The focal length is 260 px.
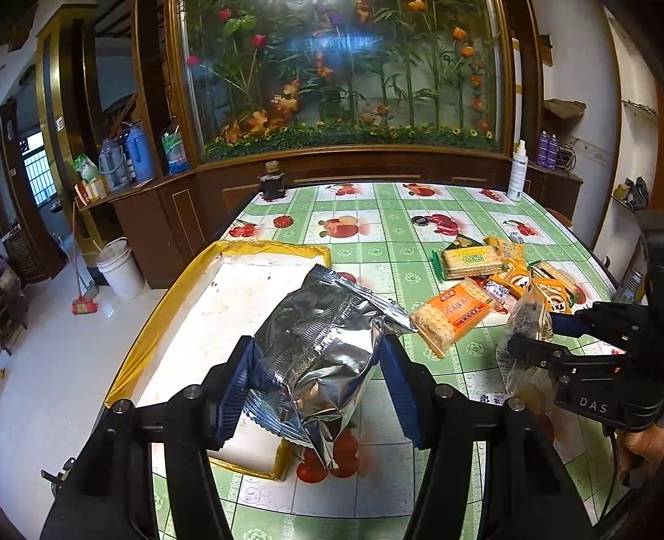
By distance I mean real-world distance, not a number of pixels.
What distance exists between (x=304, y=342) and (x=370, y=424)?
145mm

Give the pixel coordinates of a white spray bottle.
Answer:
(517,173)

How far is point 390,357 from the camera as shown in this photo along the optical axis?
0.101 meters

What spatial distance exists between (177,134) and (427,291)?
4.808ft

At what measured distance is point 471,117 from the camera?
112.3 cm

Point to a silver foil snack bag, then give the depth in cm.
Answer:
[318, 346], 10.6 cm

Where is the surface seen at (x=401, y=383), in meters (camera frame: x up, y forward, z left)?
(-0.041, 0.086, -0.025)

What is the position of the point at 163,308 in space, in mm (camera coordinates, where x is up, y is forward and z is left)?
(-46, 264, 202)

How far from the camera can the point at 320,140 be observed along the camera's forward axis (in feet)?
4.020

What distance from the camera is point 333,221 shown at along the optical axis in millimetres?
507

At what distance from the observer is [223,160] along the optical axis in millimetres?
1235

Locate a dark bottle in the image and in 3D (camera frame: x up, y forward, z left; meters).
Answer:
[271, 181], at (0.218, 0.605, 0.146)

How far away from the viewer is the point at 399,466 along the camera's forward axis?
163mm

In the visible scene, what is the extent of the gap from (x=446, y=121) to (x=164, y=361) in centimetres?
153.8

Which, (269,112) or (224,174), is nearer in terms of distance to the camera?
(269,112)

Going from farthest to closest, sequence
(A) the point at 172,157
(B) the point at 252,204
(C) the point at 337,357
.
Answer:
(A) the point at 172,157 → (B) the point at 252,204 → (C) the point at 337,357

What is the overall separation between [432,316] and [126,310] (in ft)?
6.279

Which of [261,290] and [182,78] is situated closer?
[261,290]

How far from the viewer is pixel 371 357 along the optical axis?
0.348 feet

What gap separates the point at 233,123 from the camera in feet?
3.802
